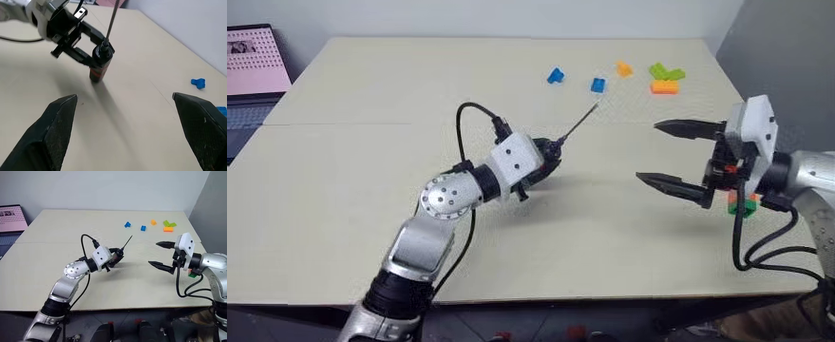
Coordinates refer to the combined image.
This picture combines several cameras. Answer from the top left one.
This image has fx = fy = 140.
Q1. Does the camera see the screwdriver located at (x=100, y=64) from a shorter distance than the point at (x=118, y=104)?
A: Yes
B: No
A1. A: Yes

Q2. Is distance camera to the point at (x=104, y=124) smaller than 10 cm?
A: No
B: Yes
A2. A: No

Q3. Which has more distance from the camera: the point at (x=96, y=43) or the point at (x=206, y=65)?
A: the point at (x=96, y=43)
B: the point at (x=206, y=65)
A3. B: the point at (x=206, y=65)

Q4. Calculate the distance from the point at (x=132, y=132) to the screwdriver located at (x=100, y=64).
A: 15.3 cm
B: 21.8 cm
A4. A: 15.3 cm

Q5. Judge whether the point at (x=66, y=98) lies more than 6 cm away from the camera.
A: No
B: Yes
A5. B: Yes

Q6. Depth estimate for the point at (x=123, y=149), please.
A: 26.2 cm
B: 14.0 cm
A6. A: 26.2 cm

